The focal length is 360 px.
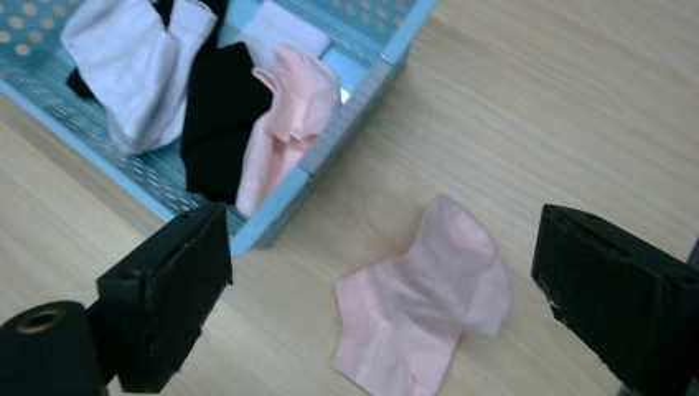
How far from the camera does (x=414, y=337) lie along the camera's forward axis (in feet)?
0.814

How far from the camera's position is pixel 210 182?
25.5cm

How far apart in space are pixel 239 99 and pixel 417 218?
0.160 metres

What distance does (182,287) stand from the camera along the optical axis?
7.0cm

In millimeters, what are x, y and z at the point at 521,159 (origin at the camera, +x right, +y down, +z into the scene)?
(131, -29, 272)

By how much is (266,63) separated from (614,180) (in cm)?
28.5

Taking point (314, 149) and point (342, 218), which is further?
point (342, 218)

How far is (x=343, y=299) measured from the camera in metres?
0.256

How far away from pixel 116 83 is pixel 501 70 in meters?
0.308

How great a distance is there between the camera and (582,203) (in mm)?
261

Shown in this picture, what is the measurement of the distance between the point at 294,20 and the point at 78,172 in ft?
0.720

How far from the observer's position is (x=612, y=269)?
0.225 ft

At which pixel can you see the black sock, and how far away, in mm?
(221, 116), 261 mm

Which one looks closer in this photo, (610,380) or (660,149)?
(610,380)

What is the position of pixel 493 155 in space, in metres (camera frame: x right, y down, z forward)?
(0.111, -0.032, 0.274)

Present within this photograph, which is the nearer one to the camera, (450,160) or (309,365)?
(309,365)

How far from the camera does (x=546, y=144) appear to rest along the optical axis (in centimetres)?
27.3

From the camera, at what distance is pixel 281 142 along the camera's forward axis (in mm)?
258
